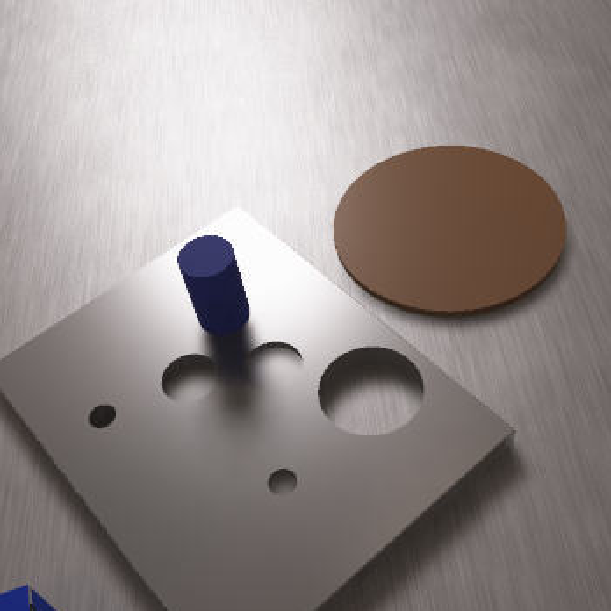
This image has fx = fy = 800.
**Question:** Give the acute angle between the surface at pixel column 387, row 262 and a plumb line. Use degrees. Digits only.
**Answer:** 90

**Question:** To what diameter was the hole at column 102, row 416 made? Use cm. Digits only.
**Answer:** 1.1

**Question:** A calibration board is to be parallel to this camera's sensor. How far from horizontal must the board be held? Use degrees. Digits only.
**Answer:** 40

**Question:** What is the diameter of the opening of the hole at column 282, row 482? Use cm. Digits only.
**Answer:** 1.1

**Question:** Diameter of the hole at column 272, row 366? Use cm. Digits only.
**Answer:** 2.4

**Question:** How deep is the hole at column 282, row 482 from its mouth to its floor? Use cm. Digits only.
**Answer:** 0.4

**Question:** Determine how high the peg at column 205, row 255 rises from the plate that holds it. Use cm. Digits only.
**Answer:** 3.6

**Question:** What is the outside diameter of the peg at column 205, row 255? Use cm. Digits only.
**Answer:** 2.2

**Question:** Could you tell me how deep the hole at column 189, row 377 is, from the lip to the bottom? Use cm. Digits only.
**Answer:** 0.7

